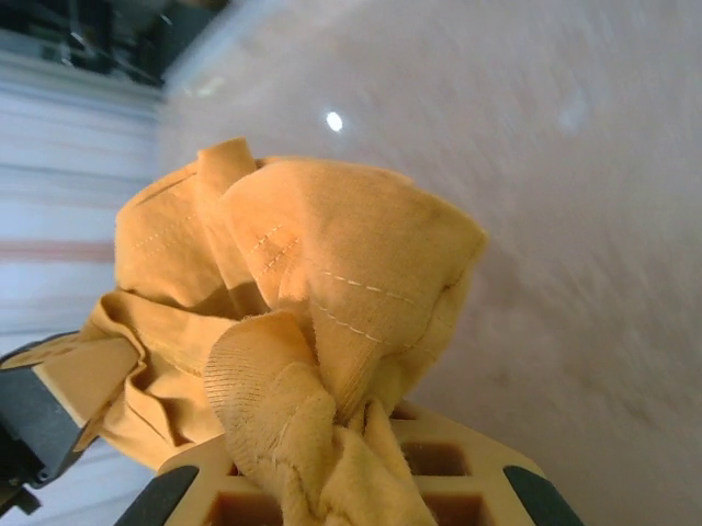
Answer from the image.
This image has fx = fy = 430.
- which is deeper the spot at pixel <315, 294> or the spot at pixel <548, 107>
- The spot at pixel <548, 107>.
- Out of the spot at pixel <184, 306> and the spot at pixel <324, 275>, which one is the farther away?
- The spot at pixel <184, 306>.
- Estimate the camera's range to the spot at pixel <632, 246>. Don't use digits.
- Sixteen centimetres.
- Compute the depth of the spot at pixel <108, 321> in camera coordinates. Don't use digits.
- Twenty-one centimetres.
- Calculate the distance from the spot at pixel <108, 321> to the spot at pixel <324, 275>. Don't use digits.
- Eighteen centimetres.
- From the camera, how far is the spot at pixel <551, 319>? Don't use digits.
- Eighteen centimetres.
